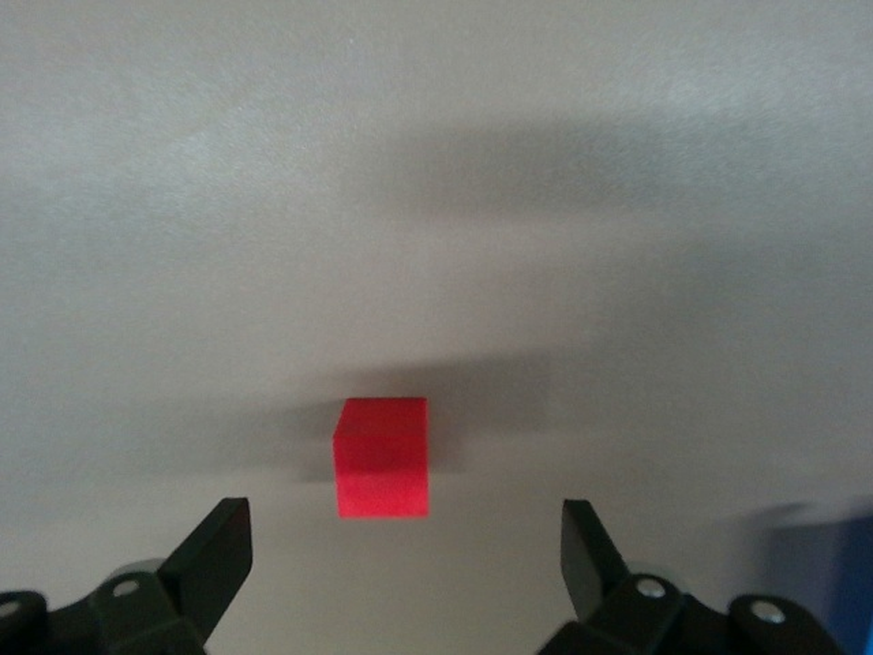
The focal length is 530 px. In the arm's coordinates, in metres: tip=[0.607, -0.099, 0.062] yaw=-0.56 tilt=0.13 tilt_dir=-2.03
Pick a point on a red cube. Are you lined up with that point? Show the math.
Red cube: pixel (382, 459)
Spot straight below the gripper: (411, 490)
Error right in the picture: about -0.010 m
Error up in the picture: about 0.012 m
Picture right, in the arm's axes = (cos(yaw), sin(yaw)) = (cos(-0.56), sin(-0.56)) = (0.847, -0.531)
Picture up, in the arm's axes = (-sin(yaw), cos(yaw)) = (0.531, 0.847)
Move = error right * picture right + error up * picture up = -0.010 * (0.847, -0.531) + 0.012 * (0.531, 0.847) = (-0.002, 0.015) m
Target = tip + move = (0.607, -0.099) + (-0.002, 0.015) = (0.605, -0.084) m
Distance to move = sqrt((-0.002)^2 + 0.015^2) = 0.015 m
Lined up (within 0.02 m)? 0.015 < 0.02, so yes
